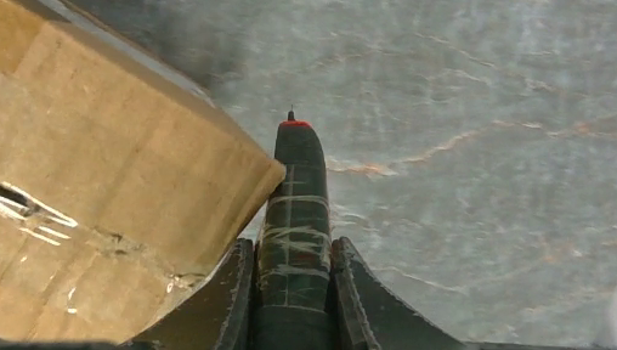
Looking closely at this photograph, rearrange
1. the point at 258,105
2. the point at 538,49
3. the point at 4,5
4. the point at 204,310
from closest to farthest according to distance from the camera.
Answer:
the point at 204,310 → the point at 4,5 → the point at 258,105 → the point at 538,49

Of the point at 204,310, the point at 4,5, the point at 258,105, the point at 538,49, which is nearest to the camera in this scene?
the point at 204,310

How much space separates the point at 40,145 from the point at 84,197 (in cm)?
1.6

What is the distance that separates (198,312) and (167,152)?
0.053 metres

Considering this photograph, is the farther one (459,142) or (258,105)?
(459,142)

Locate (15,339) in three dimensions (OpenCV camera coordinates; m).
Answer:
(-0.075, 0.042, 0.132)

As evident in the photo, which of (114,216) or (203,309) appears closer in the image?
(203,309)

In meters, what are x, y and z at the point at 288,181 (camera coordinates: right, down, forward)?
(-0.006, 0.002, 0.146)

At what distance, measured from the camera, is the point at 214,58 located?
0.949 ft

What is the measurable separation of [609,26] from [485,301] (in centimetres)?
21.3

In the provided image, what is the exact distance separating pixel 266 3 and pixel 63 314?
0.677 feet

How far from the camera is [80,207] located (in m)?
0.127

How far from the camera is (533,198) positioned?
383 mm

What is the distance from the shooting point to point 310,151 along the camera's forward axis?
16.0cm

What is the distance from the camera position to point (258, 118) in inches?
12.04

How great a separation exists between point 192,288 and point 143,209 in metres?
0.027

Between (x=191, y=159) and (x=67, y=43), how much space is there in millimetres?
38

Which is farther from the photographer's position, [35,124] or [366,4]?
[366,4]

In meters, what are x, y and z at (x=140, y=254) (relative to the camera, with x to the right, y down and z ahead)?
(-0.044, 0.021, 0.135)

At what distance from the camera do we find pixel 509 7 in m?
0.334

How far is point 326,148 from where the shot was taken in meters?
0.324

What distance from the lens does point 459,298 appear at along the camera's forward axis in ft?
1.272

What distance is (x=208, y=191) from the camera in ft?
0.444
